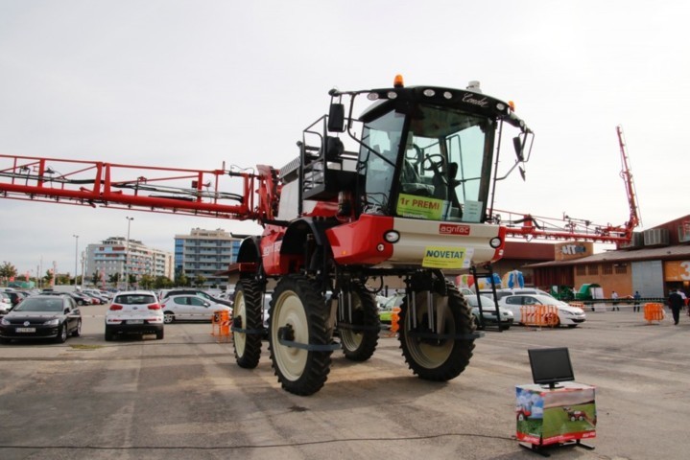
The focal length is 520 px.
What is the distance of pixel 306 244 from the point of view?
8469 millimetres

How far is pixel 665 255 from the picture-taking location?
138 feet

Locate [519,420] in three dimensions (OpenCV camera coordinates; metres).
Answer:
(1.69, 1.85, 5.07)

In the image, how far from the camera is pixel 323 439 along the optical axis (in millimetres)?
5438

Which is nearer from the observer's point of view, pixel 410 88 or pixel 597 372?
pixel 410 88

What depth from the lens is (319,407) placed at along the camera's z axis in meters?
6.86

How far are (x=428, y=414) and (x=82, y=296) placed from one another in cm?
5594

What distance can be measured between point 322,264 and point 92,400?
3780 mm

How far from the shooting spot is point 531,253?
66.6m

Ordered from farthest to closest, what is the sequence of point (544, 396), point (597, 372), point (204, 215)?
point (204, 215) > point (597, 372) > point (544, 396)

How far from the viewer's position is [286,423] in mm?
6086

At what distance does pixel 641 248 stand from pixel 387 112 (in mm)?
52762

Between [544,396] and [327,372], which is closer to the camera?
[544,396]

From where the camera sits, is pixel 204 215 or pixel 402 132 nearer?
pixel 402 132

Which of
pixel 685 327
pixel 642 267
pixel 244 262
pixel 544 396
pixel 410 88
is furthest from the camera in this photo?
pixel 642 267

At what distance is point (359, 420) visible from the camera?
623cm

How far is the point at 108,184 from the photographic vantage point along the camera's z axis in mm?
17000

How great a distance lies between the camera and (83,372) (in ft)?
32.8

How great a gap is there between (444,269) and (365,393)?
7.23 ft

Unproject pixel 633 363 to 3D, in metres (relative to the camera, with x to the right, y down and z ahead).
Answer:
(6.10, 2.83, 11.05)

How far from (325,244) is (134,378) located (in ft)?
14.9

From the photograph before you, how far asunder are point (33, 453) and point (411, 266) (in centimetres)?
535

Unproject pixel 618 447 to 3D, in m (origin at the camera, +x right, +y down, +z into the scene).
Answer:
(2.73, 2.17, 5.22)
